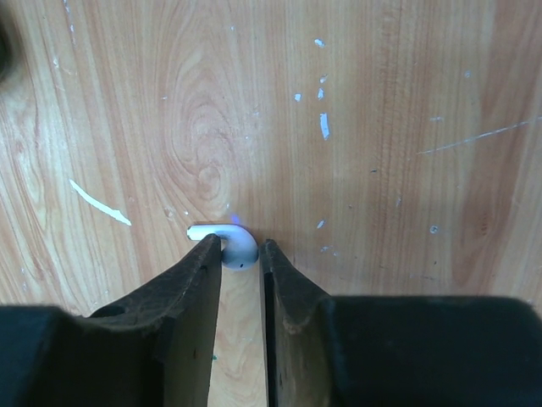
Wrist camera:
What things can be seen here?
gripper fingers, a white earbud-like object, a tabletop

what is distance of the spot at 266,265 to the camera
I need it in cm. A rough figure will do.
Approximately 11 cm

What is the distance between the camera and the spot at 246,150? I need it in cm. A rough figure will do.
Approximately 14 cm

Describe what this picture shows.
Two dark gripper fingers are at a small white object shaped like an earbud on a scuffed, wood-look surface.

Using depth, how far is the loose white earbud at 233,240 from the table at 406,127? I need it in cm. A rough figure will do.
Approximately 8 cm

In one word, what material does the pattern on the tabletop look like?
wood

